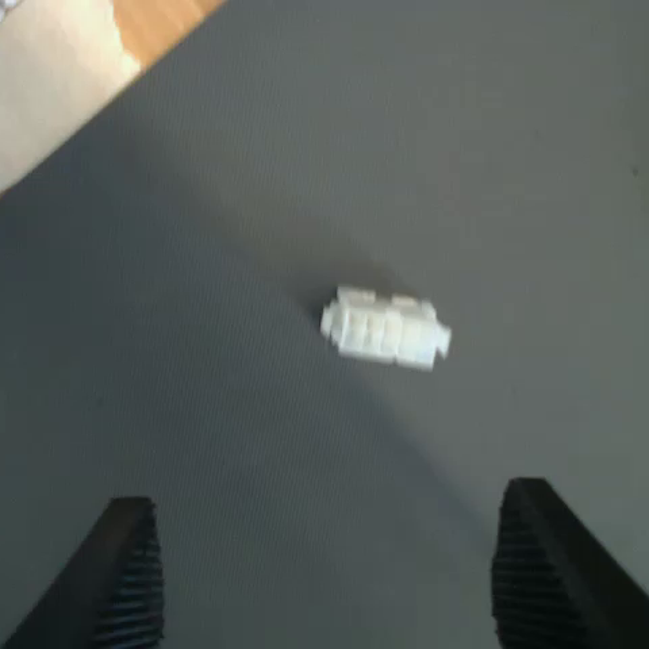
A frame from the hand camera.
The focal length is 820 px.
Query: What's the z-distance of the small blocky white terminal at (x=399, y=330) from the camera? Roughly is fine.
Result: 19 cm.
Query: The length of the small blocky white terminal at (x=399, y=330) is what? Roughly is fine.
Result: 3 cm.
